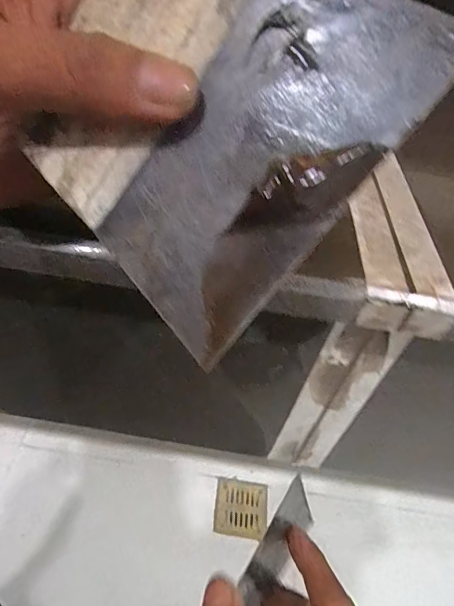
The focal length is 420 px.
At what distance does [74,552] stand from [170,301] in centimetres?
86.2

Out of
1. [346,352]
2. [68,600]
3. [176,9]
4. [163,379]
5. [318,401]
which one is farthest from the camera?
[68,600]

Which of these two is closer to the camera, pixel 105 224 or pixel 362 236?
pixel 105 224

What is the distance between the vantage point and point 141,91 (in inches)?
4.29

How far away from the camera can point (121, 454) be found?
92.6 centimetres

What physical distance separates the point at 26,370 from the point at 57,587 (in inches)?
26.19

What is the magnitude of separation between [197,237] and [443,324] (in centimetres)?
12.4

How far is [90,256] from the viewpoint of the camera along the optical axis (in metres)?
0.177

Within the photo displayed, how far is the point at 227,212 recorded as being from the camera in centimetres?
12.1

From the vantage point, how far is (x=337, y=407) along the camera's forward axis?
272 mm

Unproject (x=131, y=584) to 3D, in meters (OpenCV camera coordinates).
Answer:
(-0.174, 0.509, 0.761)

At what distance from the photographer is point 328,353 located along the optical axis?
23.7cm

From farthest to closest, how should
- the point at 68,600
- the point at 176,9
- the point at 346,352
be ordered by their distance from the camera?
the point at 68,600 > the point at 346,352 > the point at 176,9

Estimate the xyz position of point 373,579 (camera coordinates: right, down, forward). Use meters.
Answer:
(0.279, 0.529, 0.824)

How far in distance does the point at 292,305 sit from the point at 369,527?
88.6 centimetres

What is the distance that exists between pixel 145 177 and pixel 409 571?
98.9cm

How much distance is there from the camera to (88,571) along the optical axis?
0.774 metres

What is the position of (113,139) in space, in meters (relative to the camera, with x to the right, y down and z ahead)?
(-0.034, -0.049, 0.124)

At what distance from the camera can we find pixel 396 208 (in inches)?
8.90

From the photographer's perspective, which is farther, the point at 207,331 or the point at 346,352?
the point at 346,352

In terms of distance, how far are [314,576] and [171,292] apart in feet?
0.575

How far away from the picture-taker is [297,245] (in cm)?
11.8

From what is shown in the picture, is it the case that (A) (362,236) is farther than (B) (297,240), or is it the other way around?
(A) (362,236)
